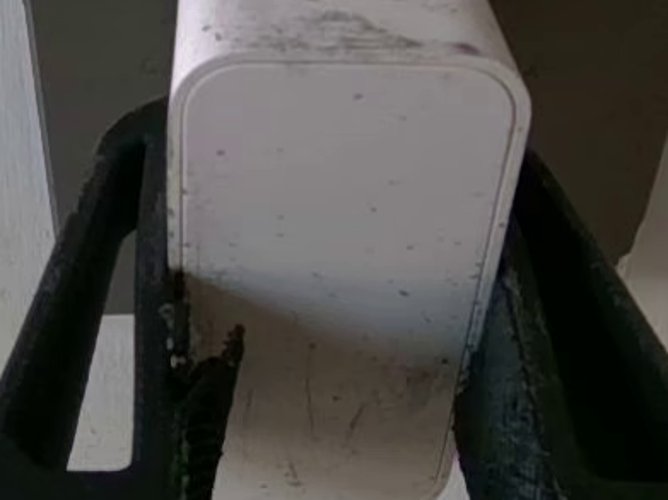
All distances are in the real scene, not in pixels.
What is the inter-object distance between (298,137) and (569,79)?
6.6 cm

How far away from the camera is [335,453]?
11.8 centimetres

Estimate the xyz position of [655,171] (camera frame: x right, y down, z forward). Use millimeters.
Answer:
(45, -12, 162)

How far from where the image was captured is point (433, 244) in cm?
10.2

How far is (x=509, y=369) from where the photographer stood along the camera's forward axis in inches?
3.84

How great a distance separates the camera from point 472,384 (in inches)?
4.30

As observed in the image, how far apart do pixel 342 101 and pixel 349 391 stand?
0.034m

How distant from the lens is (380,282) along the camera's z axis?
10.4 cm

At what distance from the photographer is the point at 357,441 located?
11.7cm

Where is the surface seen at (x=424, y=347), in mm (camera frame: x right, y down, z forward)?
(8, 9, 110)

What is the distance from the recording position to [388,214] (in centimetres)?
9.9

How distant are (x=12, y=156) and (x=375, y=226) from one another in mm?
78

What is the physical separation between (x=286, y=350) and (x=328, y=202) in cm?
1.8

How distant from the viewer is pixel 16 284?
6.85 inches

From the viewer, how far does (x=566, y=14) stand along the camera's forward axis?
143mm

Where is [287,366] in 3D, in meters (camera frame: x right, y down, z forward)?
(-0.005, 0.011, 0.110)
